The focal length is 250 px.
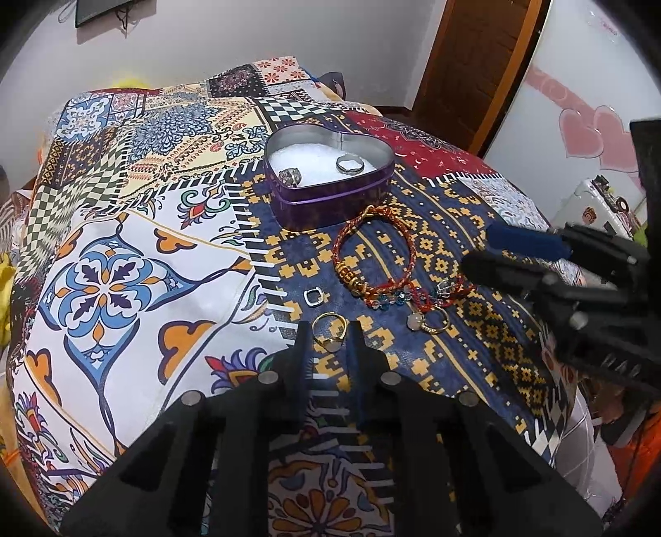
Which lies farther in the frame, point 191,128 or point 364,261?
point 191,128

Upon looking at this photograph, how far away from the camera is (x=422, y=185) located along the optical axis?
0.670ft

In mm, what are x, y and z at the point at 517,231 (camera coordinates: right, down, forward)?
(109, -21, 119)

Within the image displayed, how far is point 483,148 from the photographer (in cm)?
93.9

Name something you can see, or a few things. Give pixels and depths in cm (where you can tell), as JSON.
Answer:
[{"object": "small square silver ring", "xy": [313, 296]}, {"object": "silver band", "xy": [350, 164]}, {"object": "red braided bracelet", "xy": [372, 260]}, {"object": "sparkly ring", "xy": [290, 178]}, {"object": "heart-shaped purple tin", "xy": [329, 182]}, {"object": "patchwork bedspread", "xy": [124, 289], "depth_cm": 10.4}]

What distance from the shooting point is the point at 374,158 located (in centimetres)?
18.8

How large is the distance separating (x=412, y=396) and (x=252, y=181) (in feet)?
0.63

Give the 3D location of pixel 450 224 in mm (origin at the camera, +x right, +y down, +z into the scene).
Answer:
(87, -31, 171)

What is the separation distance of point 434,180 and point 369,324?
15.4cm

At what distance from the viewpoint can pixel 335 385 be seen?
0.11m

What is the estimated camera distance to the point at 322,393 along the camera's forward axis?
0.341 feet

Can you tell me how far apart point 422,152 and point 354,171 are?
115 millimetres

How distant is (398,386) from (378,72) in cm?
203.7

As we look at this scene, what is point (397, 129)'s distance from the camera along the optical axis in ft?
0.88

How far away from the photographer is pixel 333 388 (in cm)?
10.6

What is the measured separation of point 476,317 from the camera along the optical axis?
133 mm

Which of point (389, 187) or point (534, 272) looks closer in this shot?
point (534, 272)

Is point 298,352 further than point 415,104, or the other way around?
point 415,104
